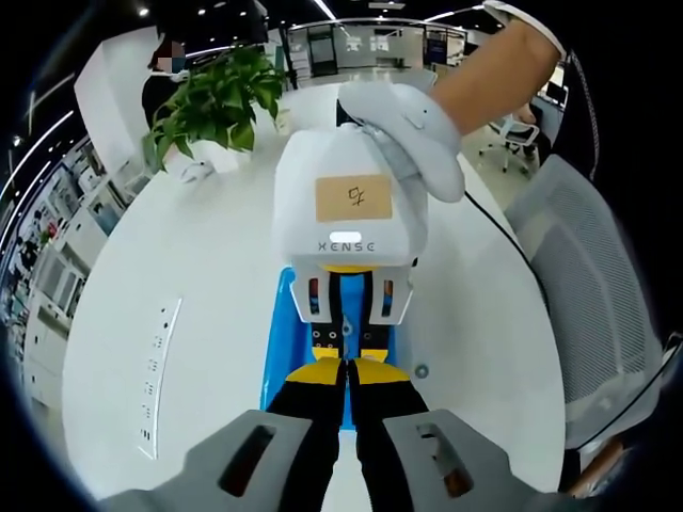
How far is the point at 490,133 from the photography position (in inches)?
82.55

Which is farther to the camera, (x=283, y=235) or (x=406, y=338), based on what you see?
(x=406, y=338)

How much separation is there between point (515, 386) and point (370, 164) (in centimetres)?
29.0

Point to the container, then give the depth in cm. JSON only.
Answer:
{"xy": [284, 344], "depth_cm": 22.4}

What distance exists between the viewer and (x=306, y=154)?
0.258ft

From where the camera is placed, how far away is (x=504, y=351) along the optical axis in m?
0.210

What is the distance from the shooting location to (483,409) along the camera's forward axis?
6.83 inches

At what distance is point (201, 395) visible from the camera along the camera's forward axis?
0.206 meters

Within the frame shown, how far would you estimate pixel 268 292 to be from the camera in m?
0.296

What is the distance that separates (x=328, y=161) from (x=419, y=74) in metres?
1.242

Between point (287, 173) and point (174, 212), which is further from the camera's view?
point (174, 212)

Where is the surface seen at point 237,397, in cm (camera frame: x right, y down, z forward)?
(-13.0, 16.7, 20.8)

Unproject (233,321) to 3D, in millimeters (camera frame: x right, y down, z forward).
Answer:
(-154, 88, 272)

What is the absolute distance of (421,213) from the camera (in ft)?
0.292

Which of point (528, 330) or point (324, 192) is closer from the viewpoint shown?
point (324, 192)

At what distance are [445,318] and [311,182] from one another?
9.50 inches

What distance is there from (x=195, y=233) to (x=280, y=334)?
32.8cm

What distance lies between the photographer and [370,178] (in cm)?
7.2
